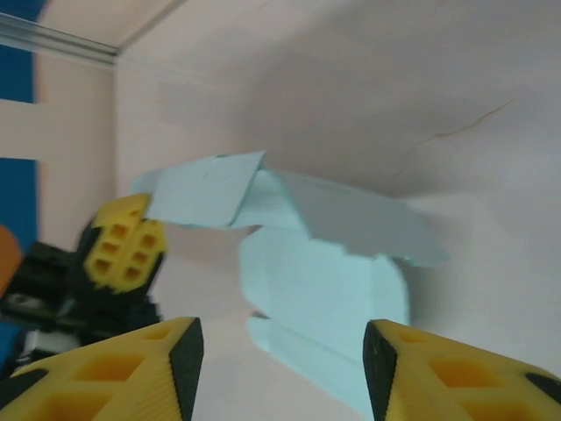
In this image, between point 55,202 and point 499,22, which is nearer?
point 499,22

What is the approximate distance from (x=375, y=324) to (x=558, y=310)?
17.2 centimetres

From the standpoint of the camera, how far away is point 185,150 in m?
0.495

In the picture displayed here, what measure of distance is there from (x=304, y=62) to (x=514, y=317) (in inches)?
10.40

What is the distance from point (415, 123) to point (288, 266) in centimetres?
17.7

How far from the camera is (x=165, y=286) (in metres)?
0.559

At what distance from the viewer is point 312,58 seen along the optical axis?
1.039 ft

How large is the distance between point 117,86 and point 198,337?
2.415 ft

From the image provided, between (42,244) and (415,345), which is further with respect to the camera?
(42,244)

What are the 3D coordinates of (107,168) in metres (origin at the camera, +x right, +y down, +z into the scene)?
(-0.375, -0.091, 0.750)

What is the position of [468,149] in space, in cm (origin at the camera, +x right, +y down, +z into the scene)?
(12.4, -4.0, 22.3)

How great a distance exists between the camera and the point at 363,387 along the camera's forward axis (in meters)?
0.284

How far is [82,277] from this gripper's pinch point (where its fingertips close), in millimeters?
169

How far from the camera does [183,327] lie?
0.082 metres

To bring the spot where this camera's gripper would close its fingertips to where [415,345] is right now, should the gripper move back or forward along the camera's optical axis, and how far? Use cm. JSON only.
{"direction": "back", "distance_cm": 2.0}

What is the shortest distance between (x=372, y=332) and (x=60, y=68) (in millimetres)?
818

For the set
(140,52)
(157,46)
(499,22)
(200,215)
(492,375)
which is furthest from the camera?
(140,52)

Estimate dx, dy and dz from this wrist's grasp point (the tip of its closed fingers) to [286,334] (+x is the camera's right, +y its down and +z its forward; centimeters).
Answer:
(0.6, 9.3, 25.7)

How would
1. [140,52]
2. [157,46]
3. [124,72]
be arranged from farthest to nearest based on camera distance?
[124,72]
[140,52]
[157,46]

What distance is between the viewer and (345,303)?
0.296 meters

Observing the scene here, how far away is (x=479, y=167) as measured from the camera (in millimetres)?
218

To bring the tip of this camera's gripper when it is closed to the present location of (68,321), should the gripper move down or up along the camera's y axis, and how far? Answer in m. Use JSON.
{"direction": "down", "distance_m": 0.036}

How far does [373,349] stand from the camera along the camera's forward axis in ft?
0.281

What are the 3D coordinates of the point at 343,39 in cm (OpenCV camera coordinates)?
(5.5, -14.6, 29.2)

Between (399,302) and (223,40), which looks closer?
(399,302)

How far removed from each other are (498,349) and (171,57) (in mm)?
537

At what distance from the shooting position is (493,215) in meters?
0.213
